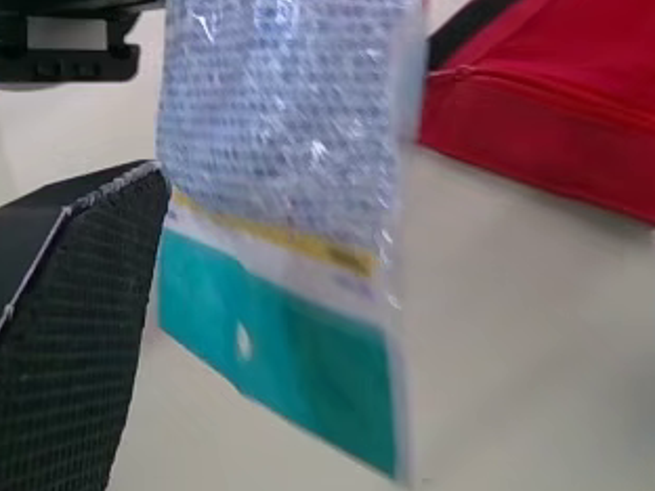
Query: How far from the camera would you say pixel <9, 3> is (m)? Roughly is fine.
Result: 0.19 m
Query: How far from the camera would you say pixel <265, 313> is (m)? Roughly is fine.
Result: 0.14 m
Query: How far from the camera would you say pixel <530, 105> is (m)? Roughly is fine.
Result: 0.33 m
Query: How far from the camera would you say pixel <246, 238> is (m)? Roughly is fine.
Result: 0.14 m
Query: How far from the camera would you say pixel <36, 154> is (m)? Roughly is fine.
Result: 0.51 m
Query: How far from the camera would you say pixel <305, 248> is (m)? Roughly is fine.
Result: 0.13 m
